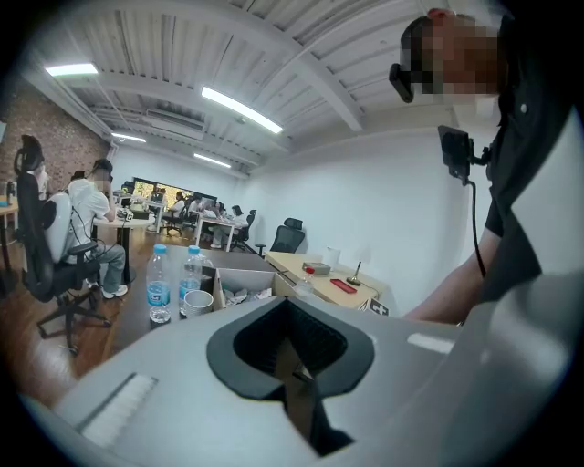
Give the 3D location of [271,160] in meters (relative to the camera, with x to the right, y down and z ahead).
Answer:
(-0.424, -1.879, 3.459)

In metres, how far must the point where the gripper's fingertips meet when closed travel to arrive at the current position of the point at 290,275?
0.926

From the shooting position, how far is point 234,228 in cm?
315.6

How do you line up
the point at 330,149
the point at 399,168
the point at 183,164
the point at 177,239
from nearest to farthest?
the point at 399,168
the point at 330,149
the point at 177,239
the point at 183,164

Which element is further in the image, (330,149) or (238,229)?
(238,229)

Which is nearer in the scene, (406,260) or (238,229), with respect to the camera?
(406,260)

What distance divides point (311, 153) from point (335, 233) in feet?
5.197

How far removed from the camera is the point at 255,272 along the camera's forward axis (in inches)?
21.20

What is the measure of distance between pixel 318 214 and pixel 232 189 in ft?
12.754

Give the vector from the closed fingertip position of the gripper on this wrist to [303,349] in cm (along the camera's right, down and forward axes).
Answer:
(0.4, 3.4, -2.7)

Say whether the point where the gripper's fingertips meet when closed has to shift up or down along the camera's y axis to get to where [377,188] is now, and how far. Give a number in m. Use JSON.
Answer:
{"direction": "up", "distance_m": 0.559}

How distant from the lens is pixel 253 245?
357.5 centimetres

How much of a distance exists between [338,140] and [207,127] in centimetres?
301.9

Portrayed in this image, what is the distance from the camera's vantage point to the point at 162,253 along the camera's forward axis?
26.4cm

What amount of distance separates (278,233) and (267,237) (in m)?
0.833

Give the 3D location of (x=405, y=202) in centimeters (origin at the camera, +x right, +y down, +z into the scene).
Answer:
(123.6, -30.4, 117.2)

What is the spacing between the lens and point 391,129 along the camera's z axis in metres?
1.231

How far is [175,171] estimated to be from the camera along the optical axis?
11.618ft

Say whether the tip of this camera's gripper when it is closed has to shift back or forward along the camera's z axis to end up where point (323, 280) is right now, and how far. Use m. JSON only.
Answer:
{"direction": "forward", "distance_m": 0.867}

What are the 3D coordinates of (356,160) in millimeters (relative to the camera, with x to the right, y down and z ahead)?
(949, -978, 1666)

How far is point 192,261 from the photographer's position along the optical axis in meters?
0.341

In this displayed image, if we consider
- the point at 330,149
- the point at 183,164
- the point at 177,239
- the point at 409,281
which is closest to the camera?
the point at 409,281

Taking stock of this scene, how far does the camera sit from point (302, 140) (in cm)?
254.5

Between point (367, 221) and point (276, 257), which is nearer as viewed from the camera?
point (276, 257)

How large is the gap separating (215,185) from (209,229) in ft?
7.125

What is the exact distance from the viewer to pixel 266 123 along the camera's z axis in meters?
1.561

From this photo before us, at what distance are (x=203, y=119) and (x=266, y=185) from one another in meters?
2.216
